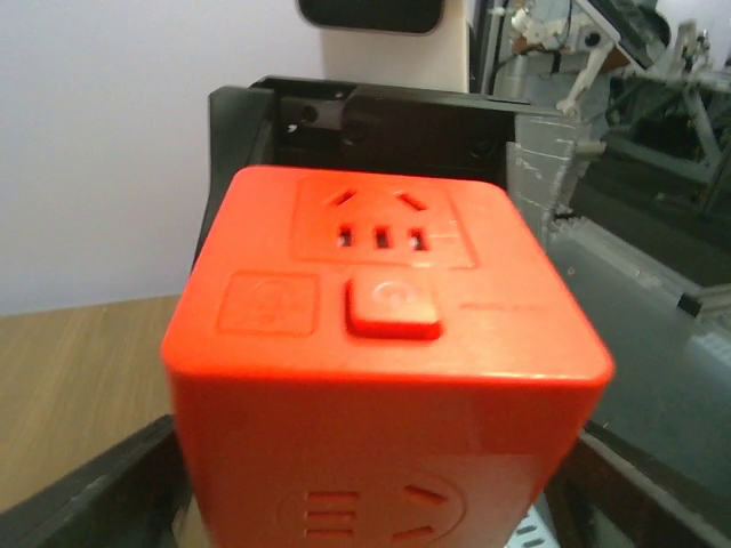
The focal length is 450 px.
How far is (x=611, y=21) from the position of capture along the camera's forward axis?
579 millimetres

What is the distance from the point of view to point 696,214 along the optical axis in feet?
9.869

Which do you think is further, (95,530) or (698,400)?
(698,400)

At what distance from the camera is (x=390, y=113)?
137 mm

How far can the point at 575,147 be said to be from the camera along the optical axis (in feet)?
0.399

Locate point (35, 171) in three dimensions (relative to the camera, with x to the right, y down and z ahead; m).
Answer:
(-0.408, -0.133, 0.552)

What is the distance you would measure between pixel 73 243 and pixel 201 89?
27.5 cm

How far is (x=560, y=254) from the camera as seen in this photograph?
2.549 ft

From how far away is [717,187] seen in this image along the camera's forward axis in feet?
9.803

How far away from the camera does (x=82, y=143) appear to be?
55.0 centimetres

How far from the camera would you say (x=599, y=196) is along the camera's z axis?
10.624ft

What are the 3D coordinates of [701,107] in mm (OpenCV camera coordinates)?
(2355, -1191, 3088)

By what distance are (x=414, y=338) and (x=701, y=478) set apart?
0.498m

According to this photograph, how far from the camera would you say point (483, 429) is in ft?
0.198

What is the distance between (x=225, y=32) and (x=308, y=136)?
470 mm

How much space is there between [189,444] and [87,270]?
0.676 meters

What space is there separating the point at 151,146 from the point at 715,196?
3617 mm

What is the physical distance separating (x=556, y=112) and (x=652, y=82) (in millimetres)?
4171

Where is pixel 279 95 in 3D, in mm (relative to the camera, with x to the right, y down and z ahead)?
(-29, -63, 153)

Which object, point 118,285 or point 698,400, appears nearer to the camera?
point 698,400

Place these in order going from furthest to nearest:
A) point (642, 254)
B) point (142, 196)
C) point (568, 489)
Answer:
1. point (642, 254)
2. point (142, 196)
3. point (568, 489)

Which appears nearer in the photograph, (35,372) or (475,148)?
(475,148)

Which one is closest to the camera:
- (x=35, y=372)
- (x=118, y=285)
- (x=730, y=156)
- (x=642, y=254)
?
(x=35, y=372)
